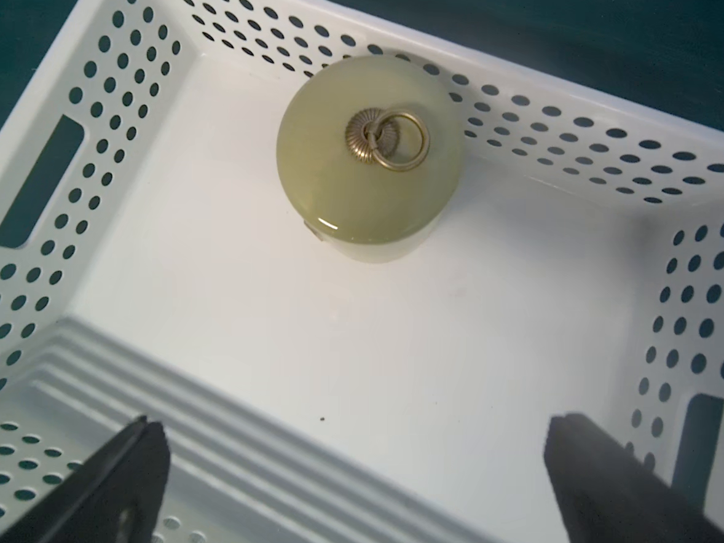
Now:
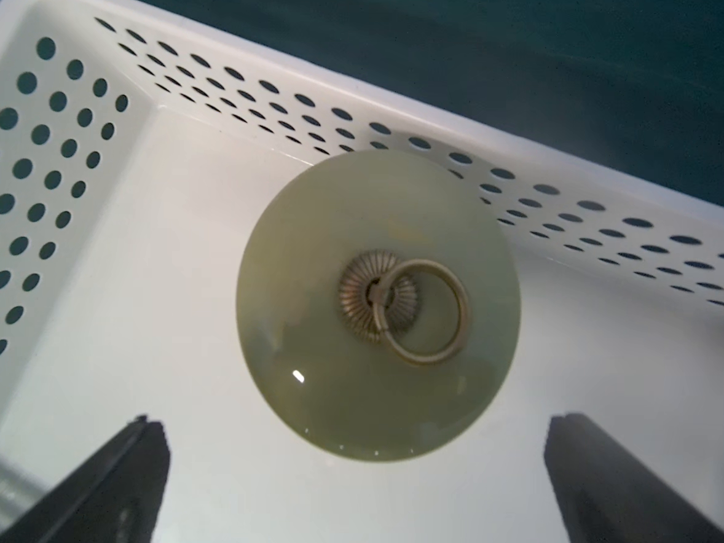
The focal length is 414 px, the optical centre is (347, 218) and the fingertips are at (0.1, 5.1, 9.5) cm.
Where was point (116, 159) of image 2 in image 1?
[169, 93]
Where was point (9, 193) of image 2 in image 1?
[100, 101]
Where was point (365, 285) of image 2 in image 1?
[362, 127]
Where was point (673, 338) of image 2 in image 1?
[589, 231]
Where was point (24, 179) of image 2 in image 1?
[110, 93]
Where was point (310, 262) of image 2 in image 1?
[325, 121]
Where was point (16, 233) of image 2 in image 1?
[101, 135]
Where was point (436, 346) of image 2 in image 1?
[407, 159]
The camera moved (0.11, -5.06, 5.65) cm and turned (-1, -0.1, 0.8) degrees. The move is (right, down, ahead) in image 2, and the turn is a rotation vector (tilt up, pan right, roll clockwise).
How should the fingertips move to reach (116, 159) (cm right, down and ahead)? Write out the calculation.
Match in image 1: (169, 93)
Lens distortion: small, but non-square pixels can throw off triangulation
Depth by eye ≈ 20.6 cm
Right of the camera ≈ -11.5 cm
Down from the camera ≈ -2.7 cm
From the fingertips = (right, down, depth) - fingertips = (-11.5, -2.7, 20.6) - (0.1, 5.1, 9.5) = (-11.6, -7.8, 11.1) cm
Between the fingers? no
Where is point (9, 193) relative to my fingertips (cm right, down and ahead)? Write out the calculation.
Match in image 1: (100, 101)
Lens distortion: small, but non-square pixels can throw off triangulation
Depth by eye ≈ 16.0 cm
Right of the camera = (x - centre x) · depth / focal length = (9 - 347) · 16.0 / 414 = -13.1 cm
Down from the camera = (y - centre y) · depth / focal length = (193 - 218) · 16.0 / 414 = -1.0 cm
From the fingertips = (right, down, depth) - fingertips = (-13.1, -1.0, 16.0) - (0.1, 5.1, 9.5) = (-13.2, -6.1, 6.5) cm
Between the fingers? no
